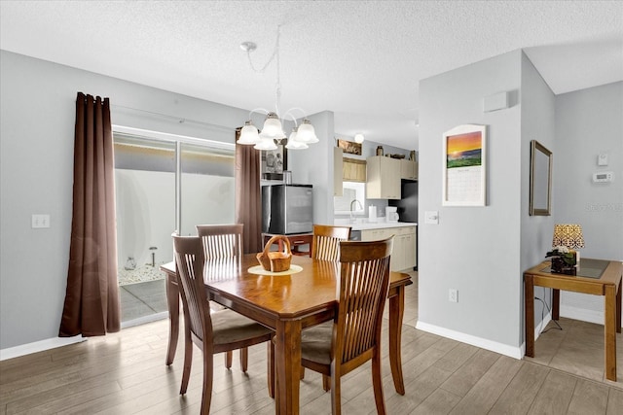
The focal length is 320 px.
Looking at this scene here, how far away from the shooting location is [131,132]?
333 cm

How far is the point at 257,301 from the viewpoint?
60.8 inches

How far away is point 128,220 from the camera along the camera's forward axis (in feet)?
11.2

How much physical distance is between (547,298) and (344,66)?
3.18 m

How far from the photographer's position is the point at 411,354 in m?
2.64

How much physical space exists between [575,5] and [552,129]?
1.84 metres

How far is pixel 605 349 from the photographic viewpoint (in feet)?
7.47

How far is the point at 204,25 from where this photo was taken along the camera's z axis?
2.20m

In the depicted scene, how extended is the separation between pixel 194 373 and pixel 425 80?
3.25 metres

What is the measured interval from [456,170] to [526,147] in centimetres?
56

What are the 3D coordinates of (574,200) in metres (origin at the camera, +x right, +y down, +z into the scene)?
(2.87, -0.07, 3.50)

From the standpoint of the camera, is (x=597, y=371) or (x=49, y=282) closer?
(x=597, y=371)

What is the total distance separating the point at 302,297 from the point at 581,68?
130 inches

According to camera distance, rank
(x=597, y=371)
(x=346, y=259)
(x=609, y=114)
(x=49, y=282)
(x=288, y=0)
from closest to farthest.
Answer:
(x=346, y=259)
(x=288, y=0)
(x=597, y=371)
(x=49, y=282)
(x=609, y=114)

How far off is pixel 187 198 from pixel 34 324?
176cm

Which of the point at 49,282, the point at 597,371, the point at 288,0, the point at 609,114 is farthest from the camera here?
the point at 609,114

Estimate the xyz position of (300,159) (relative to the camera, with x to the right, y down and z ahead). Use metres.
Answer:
(-0.16, -0.68, 4.56)

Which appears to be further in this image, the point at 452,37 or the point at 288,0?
the point at 452,37

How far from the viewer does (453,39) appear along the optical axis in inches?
94.0

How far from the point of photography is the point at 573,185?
350 centimetres

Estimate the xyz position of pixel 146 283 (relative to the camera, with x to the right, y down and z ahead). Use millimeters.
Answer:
(-1827, 841, 3553)

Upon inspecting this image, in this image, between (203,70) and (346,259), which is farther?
(203,70)

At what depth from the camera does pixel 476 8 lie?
201 cm
